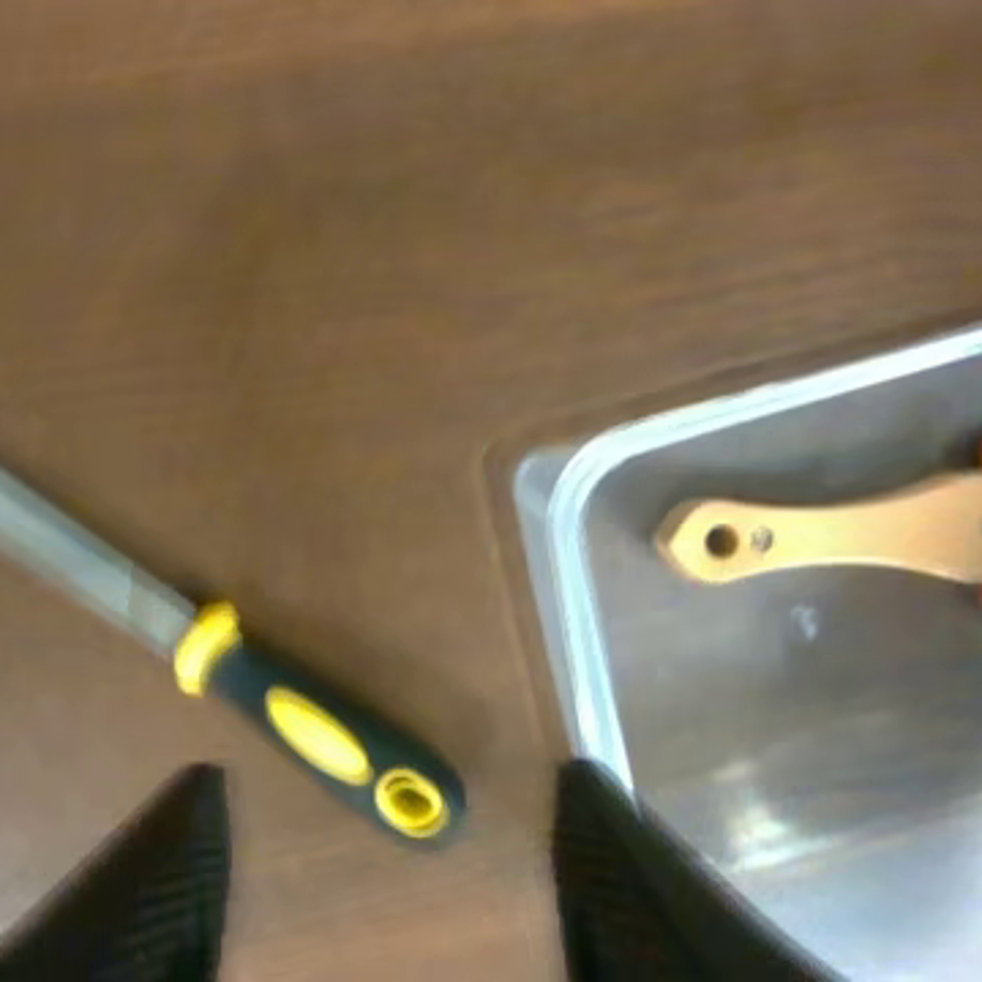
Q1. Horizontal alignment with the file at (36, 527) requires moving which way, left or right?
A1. Should be left.

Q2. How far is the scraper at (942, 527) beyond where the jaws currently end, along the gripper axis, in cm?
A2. 17.6 centimetres from the fingertips.

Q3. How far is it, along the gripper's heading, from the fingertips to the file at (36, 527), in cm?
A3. 17.2 centimetres.

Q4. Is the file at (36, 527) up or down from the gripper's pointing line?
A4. To aim directly at the file at (36, 527), the end effector must shift, in its own frame, down.

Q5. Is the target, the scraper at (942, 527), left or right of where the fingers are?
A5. Right for the scraper at (942, 527).

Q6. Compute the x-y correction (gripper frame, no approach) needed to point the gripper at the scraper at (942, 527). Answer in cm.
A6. Move 17.2 centimetres to the right and 6.0 centimetres down.

